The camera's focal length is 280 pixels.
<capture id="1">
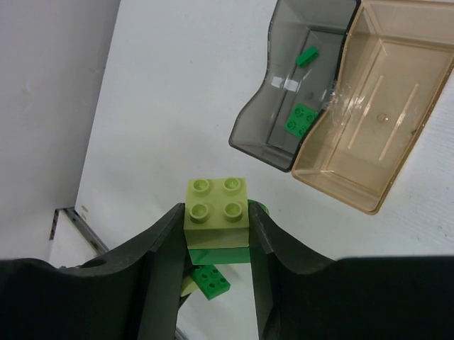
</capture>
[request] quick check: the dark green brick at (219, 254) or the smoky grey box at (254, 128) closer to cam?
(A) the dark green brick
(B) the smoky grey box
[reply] (A) the dark green brick
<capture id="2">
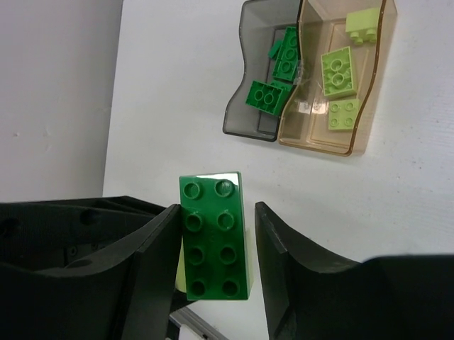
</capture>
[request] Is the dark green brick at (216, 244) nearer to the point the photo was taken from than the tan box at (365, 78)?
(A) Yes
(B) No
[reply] (A) Yes
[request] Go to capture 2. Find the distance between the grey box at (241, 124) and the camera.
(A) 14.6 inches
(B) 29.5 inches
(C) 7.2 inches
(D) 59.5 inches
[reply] (A) 14.6 inches
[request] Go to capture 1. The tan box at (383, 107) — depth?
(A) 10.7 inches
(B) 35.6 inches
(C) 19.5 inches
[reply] (A) 10.7 inches
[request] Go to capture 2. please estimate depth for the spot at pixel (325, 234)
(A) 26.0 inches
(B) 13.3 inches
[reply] (B) 13.3 inches
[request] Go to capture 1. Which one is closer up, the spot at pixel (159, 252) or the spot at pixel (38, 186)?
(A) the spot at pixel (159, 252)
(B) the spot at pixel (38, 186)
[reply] (A) the spot at pixel (159, 252)
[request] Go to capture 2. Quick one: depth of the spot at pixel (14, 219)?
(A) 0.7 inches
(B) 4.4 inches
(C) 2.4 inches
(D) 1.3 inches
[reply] (B) 4.4 inches
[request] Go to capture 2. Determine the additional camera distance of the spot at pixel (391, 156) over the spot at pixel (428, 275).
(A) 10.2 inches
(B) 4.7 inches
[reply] (A) 10.2 inches
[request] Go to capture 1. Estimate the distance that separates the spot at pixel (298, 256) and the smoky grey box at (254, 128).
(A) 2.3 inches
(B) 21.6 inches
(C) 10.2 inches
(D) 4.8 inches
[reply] (C) 10.2 inches
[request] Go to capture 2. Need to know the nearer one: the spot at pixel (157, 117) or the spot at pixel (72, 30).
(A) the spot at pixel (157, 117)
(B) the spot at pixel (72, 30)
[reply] (A) the spot at pixel (157, 117)
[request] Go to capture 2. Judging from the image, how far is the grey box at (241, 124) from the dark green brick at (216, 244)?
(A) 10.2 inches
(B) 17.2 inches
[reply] (A) 10.2 inches
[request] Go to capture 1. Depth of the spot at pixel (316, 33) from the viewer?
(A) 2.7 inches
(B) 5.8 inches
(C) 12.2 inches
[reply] (C) 12.2 inches
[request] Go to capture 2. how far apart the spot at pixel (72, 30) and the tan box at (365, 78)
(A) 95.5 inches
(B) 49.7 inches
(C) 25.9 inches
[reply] (C) 25.9 inches
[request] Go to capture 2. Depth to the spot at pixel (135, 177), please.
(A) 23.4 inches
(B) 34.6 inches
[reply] (A) 23.4 inches
